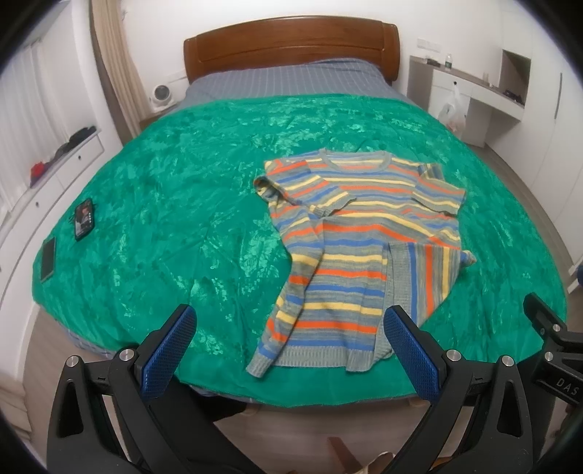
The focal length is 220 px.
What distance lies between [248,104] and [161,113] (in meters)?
1.264

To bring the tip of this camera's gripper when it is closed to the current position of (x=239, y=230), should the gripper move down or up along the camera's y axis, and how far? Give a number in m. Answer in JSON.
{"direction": "up", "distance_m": 0.052}

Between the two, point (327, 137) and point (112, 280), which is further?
point (327, 137)

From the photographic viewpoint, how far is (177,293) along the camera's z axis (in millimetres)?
296

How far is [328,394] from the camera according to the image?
0.230 metres

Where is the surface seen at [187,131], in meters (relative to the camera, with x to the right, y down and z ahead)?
(-0.403, -0.431, 0.739)

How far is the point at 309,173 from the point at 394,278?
0.897 ft

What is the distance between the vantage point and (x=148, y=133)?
2.707 feet

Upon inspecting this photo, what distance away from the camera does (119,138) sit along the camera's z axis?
1618 mm

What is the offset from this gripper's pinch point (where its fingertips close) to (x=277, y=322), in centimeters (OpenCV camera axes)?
(-1.5, 6.8, 13.7)

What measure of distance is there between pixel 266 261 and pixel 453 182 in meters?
0.475

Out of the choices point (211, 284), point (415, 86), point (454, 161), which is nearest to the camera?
point (211, 284)

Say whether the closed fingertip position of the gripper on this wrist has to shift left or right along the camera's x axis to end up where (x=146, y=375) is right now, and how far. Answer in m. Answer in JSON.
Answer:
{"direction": "left", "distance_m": 0.052}

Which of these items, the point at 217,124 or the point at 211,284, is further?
the point at 217,124

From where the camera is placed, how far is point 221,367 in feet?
0.829

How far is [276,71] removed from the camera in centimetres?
123.9

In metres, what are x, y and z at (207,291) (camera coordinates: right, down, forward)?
(-0.117, 0.072, 0.295)

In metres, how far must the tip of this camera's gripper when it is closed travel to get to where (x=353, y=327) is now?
0.168

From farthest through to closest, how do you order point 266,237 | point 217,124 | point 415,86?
1. point 415,86
2. point 217,124
3. point 266,237

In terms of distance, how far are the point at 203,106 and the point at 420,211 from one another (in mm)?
1187

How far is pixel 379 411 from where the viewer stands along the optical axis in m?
0.596

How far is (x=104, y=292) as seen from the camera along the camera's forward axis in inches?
11.60

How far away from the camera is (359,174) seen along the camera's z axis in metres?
0.440

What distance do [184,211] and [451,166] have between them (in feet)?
2.182

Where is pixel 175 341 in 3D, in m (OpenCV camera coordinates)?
(-0.052, 0.046, 0.085)

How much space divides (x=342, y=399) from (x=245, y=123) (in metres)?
0.817

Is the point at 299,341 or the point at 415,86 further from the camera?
the point at 415,86
